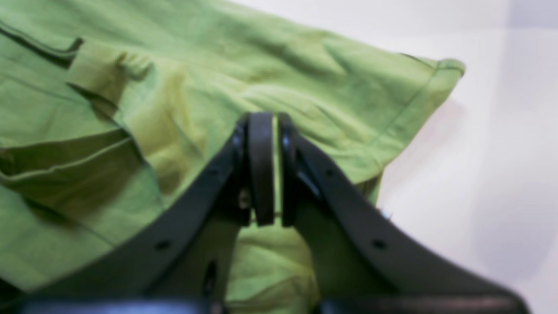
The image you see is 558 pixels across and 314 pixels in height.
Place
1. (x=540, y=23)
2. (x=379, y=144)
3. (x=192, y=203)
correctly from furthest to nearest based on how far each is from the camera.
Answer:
(x=540, y=23) > (x=379, y=144) > (x=192, y=203)

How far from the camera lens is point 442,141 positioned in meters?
0.189

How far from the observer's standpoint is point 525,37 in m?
0.217

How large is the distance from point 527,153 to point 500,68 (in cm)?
6.8

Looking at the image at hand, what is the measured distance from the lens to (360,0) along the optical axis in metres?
0.207

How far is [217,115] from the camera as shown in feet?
0.556

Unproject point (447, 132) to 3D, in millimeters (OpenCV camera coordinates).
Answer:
(119, -17, 191)

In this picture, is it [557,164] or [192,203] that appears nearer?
[192,203]

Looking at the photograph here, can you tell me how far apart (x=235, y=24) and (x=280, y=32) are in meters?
0.031

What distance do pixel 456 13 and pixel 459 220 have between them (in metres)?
0.164

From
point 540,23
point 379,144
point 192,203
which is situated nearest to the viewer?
point 192,203

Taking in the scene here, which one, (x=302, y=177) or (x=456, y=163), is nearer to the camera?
(x=302, y=177)

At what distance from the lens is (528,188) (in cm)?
18.8

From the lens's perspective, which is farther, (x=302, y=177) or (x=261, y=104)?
(x=261, y=104)

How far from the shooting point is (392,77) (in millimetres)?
166

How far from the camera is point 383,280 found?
52mm

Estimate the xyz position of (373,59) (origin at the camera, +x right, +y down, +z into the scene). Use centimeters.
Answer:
(5.9, -6.2, 16.9)

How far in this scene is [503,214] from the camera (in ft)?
0.597

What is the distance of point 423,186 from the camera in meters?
0.180

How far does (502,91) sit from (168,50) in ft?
0.817

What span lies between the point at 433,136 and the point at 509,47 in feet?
0.352

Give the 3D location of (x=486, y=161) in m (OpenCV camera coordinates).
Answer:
(0.145, 0.003, 0.189)

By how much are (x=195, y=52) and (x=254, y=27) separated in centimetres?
4.4
